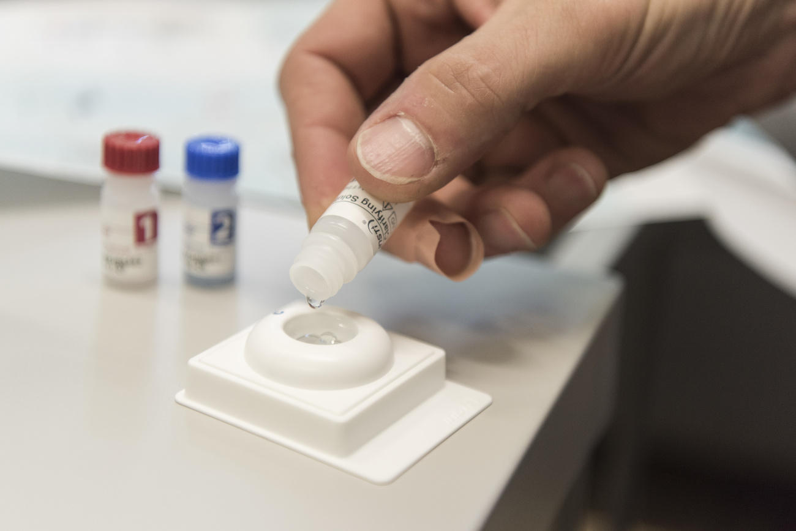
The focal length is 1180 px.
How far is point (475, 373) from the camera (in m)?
0.272
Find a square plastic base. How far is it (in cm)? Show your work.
Position in the image: (338, 415)
Opposite edges: (178, 393), (482, 410)
Span in the image = sqrt((482 - 178)^2 + (410 - 393)^2) = 304 px
Real span: about 6.2 cm
Distance from the camera = focal length * real span / span in the image = 1180 * 6.2 / 304 = 24.1 cm
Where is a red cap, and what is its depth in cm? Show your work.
Position in the image: (131, 152)
Opposite edges: (103, 150), (158, 154)
Span in the image = sqrt((158 - 103)^2 + (154 - 150)^2) = 55 px
Real span: about 1.4 cm
Distance from the camera = focal length * real span / span in the image = 1180 * 1.4 / 55 = 30.0 cm
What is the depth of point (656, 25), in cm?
29.3
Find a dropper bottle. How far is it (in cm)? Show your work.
Position in the image: (344, 242)
Opposite edges: (301, 292), (381, 199)
Span in the image = sqrt((381 - 301)^2 + (292 - 199)^2) = 123 px
Real span: about 2.6 cm
Distance from the camera = focal length * real span / span in the image = 1180 * 2.6 / 123 = 24.9 cm
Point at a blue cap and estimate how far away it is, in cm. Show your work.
Position in the image: (212, 157)
Opposite edges: (185, 156), (237, 159)
Span in the image = sqrt((237 - 185)^2 + (159 - 156)^2) = 52 px
Real span: about 1.3 cm
Distance from the camera = focal length * real span / span in the image = 1180 * 1.3 / 52 = 29.5 cm
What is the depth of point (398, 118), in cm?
26.2
